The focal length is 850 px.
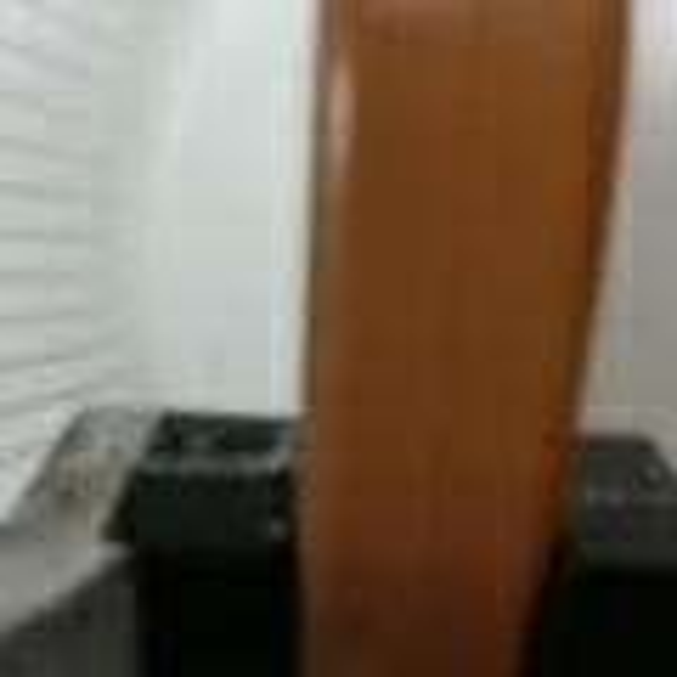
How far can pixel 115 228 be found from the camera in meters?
0.169

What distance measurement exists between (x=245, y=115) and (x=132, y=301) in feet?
0.140

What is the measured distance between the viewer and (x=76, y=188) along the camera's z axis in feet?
0.547

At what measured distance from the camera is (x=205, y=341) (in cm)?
16.7

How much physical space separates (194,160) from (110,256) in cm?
2.6

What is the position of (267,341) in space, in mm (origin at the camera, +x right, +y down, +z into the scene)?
(-19, -5, 162)

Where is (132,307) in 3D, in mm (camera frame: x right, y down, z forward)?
(-46, -11, 170)

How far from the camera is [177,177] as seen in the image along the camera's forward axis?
16.6cm

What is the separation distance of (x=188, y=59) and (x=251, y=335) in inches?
2.07

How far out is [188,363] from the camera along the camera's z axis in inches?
6.62

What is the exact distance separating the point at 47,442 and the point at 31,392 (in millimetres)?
11

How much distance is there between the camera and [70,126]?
0.538 feet

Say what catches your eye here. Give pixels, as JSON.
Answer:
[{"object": "toast", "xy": [454, 341]}]

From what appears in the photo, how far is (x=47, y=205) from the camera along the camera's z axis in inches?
6.58

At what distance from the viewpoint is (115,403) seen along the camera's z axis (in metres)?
0.170
